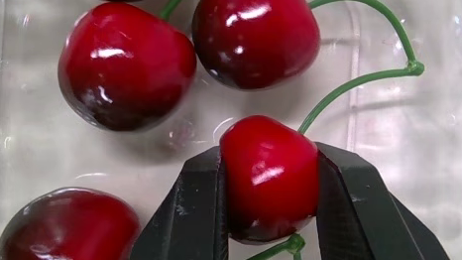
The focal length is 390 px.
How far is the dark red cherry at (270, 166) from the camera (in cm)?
9.2
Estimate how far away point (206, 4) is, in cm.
9.4
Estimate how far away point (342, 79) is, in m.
0.12
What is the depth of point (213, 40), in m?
0.09
